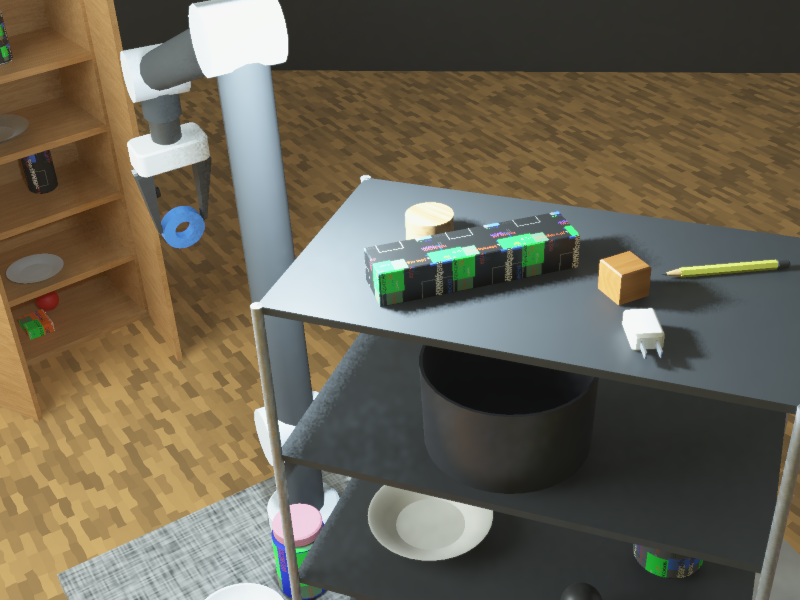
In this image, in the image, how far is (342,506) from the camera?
3.995 ft

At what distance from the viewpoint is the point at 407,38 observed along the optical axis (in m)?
4.403

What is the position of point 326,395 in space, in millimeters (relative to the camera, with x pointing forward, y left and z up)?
(1108, 78, -101)

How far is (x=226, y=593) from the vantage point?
133.2 cm

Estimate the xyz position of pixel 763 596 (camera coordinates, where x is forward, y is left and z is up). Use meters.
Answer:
(0.902, -0.312, -0.255)

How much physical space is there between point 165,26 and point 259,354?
3841mm

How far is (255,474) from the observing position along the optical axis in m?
2.439

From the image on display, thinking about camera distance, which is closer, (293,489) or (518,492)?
(518,492)

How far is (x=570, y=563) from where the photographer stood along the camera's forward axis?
1133 millimetres

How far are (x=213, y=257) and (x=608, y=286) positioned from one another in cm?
246.5

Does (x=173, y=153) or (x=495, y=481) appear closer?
(x=495, y=481)

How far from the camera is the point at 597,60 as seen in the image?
4.361 m

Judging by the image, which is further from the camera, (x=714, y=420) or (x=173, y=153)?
(x=173, y=153)

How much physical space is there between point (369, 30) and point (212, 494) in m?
2.571

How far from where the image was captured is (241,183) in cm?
115.6

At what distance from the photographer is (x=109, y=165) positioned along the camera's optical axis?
276.8cm

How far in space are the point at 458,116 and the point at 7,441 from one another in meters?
2.185
